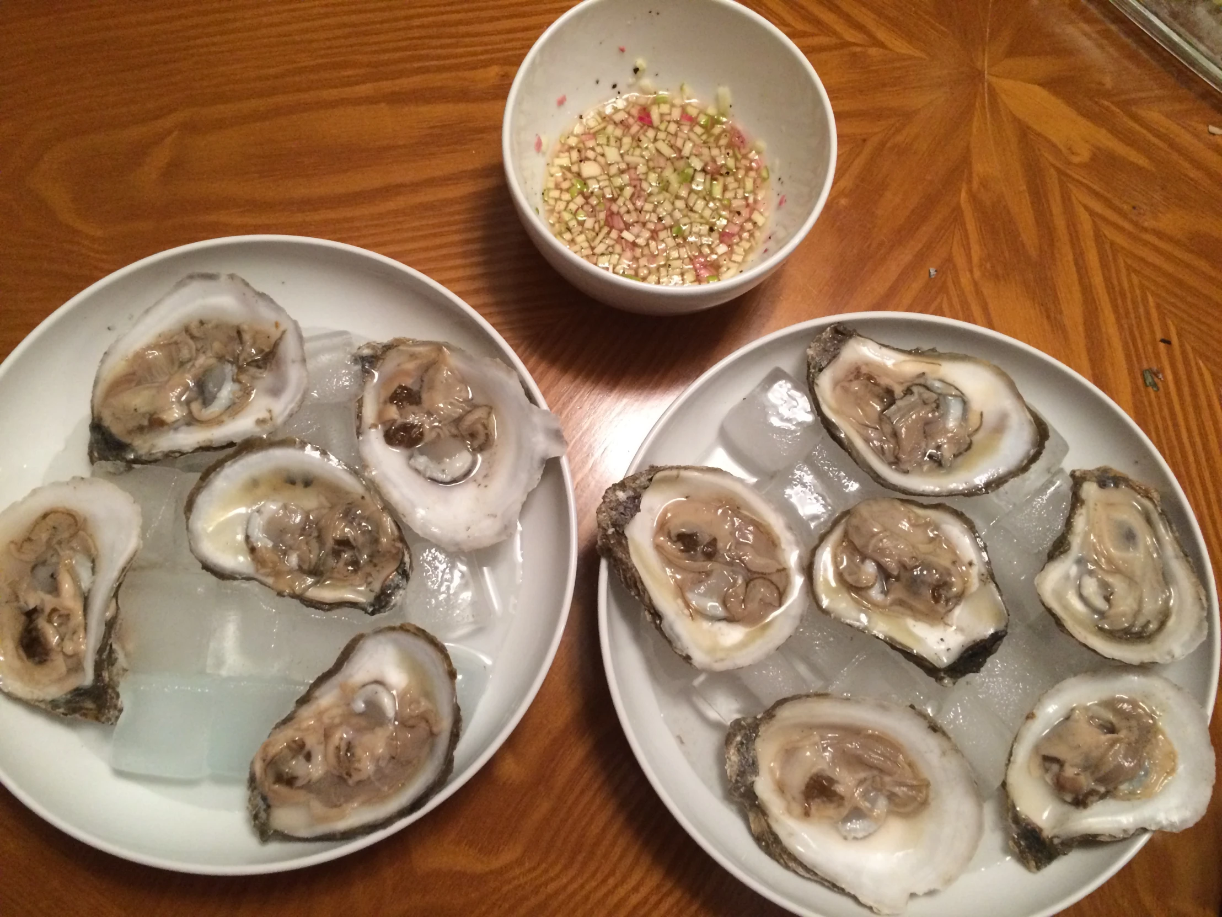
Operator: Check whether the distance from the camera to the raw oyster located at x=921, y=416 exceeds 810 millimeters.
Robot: no
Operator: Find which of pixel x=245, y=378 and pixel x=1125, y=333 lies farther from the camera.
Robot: Looks like pixel x=1125, y=333.
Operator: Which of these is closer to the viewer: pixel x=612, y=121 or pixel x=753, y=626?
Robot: Pixel x=753, y=626 is the nearer one.
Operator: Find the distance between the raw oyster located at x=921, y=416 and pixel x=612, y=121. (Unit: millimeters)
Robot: Best guess: 172 millimeters.
